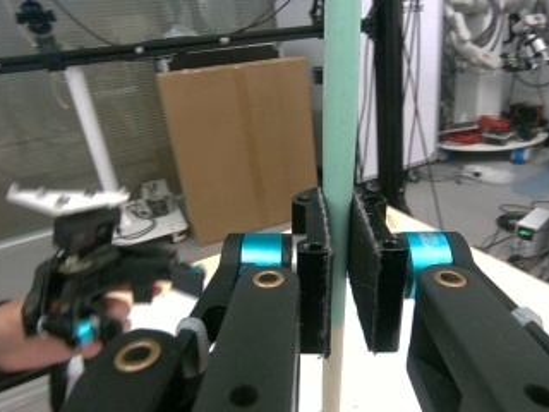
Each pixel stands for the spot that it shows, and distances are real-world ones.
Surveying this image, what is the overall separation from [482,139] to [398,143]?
1.63 m

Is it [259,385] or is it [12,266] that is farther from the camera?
[12,266]

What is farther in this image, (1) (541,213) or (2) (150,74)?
(2) (150,74)

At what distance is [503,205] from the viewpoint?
2040mm

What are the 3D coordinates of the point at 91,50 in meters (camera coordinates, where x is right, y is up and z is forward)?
(-0.491, 0.420, 1.030)

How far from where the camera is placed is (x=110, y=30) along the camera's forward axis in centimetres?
227.8

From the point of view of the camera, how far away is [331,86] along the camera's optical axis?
86 mm

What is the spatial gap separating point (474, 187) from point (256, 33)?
179.3cm

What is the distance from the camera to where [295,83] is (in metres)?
1.96

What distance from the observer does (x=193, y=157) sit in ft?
6.10

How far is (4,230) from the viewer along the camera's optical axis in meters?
2.45

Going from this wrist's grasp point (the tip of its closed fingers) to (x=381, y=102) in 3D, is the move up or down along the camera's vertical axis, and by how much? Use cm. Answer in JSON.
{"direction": "up", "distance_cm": 40.4}

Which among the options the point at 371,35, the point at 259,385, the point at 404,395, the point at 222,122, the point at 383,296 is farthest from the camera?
the point at 222,122

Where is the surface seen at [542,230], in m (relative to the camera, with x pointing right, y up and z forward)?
(1.158, -0.107, 1.531)

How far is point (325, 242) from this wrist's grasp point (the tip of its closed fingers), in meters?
0.03

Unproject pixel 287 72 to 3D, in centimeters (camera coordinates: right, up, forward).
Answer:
(6.9, 68.4, 191.3)

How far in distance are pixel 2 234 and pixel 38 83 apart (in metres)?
0.98

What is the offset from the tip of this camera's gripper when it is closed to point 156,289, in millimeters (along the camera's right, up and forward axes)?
(-122, -69, 234)

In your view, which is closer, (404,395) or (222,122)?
(404,395)

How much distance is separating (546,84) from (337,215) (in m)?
3.68

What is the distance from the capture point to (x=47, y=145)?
7.889ft

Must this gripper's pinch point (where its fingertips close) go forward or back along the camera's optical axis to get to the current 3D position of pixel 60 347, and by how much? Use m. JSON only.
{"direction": "forward", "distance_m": 0.257}

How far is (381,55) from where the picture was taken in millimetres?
1330

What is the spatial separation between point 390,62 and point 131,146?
1.80 meters

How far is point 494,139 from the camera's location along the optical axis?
2614 millimetres

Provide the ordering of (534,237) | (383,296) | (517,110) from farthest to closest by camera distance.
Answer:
(517,110) → (534,237) → (383,296)

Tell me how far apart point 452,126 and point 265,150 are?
1704 millimetres
